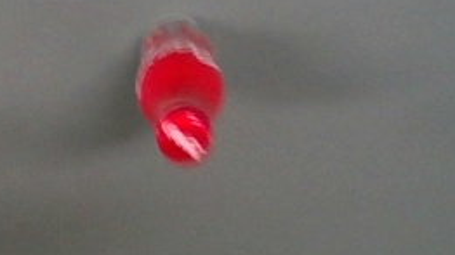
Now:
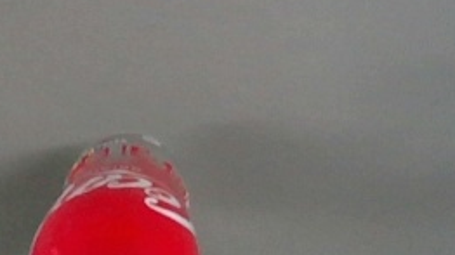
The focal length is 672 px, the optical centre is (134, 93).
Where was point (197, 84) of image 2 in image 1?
[285, 11]
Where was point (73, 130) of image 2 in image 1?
hidden
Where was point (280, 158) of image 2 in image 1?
[361, 69]
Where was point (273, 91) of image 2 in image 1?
[351, 12]
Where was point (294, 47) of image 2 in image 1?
out of view
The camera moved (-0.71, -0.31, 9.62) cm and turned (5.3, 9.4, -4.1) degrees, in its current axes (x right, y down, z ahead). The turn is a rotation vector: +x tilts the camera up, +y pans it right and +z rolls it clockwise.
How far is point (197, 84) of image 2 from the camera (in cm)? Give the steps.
In image 1: (285, 11)
Lens distortion: small
With the camera's turn undone = (285, 11) rotated by (-5.3, -9.4, 4.1) degrees = (175, 82)
Shift in x = 175 - 197 = -22 px
Pixels from centre = 175 - 134 = 41 px
Depth = (focal length * move right - pixels from centre * move ahead) / shift = (672 * (-0.71) - 41 * 9.62) / (-22) = (-477.12 - 394.42) / (-22) = -871.54 / (-22) = 39.6 cm
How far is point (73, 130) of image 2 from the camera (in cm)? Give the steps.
In image 1: hidden, so can't triangulate
Depth by eye ≈ 39.2 cm
